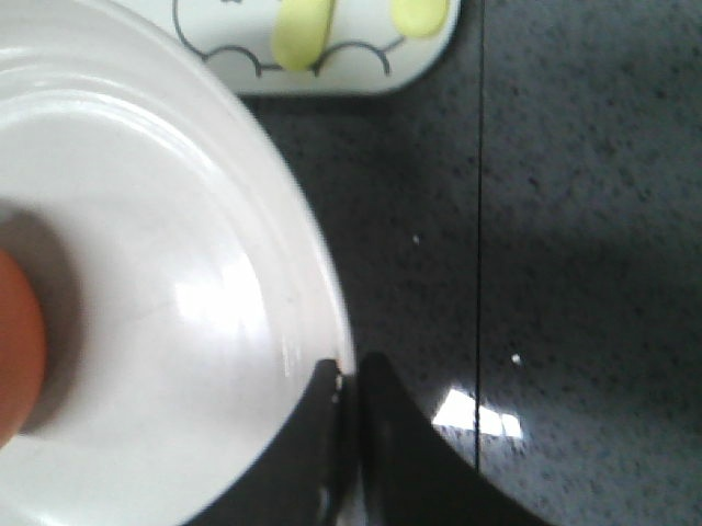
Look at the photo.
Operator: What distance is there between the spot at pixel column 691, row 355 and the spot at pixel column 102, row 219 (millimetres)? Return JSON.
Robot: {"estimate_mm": 193}
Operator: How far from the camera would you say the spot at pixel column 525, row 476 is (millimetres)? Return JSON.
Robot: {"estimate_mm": 197}
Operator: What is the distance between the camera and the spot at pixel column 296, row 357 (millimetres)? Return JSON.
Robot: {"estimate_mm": 140}
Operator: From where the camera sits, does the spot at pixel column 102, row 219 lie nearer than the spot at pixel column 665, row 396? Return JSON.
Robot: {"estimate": true}
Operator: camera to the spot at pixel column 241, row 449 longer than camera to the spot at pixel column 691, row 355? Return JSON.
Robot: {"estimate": false}
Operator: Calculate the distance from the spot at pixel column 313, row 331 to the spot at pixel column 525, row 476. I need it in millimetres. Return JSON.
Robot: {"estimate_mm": 114}
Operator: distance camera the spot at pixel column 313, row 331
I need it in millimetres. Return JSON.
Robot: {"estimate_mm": 135}
